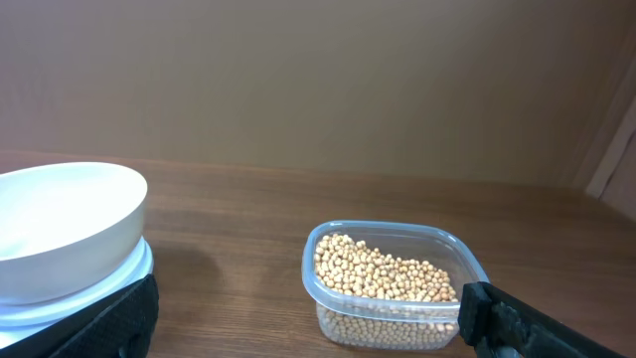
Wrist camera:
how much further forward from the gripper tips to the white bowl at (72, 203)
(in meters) about 0.237 m
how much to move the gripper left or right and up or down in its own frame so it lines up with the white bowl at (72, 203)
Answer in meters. left by 0.271 m / down by 0.101 m
